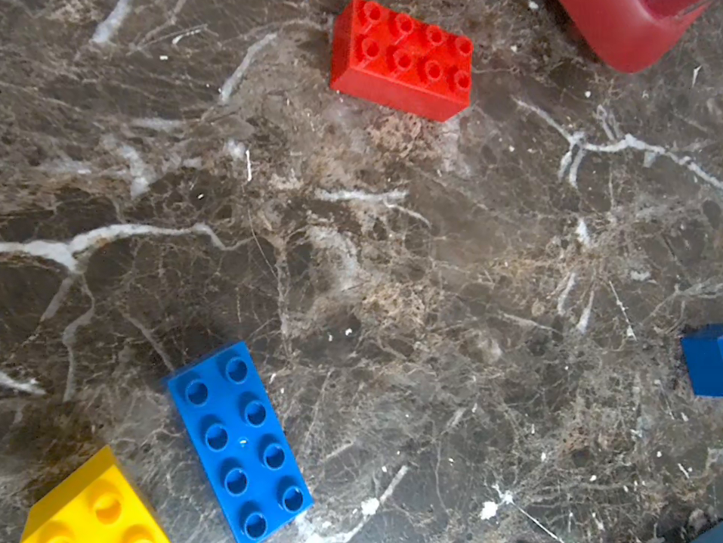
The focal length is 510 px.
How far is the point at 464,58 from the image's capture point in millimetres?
252

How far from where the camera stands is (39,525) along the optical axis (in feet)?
0.413

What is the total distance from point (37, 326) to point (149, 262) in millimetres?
46

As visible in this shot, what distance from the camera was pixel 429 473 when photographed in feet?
0.778

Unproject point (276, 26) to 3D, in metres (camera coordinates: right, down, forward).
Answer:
(-0.040, -0.103, 0.228)

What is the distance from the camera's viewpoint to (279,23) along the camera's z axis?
229mm

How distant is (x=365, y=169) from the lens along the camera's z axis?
24.2 cm

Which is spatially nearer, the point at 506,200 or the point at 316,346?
the point at 316,346

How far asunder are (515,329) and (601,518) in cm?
10.3

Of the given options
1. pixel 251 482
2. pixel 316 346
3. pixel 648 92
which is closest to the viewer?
pixel 251 482

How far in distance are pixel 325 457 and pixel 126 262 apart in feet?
0.364

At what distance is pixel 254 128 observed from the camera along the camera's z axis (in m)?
0.216

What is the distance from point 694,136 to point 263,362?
31.6 cm

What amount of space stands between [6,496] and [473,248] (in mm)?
224

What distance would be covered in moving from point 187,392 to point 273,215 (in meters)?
0.082

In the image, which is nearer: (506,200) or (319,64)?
(319,64)

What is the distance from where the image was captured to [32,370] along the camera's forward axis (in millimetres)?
159

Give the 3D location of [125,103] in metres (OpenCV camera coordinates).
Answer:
(-0.094, -0.062, 0.188)

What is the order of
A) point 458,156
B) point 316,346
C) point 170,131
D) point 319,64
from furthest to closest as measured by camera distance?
point 458,156, point 319,64, point 316,346, point 170,131

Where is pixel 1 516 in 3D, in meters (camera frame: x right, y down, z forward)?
(-0.121, 0.077, 0.148)

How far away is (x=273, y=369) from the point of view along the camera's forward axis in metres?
0.206

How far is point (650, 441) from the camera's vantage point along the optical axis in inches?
12.30

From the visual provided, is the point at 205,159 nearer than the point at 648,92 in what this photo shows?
Yes
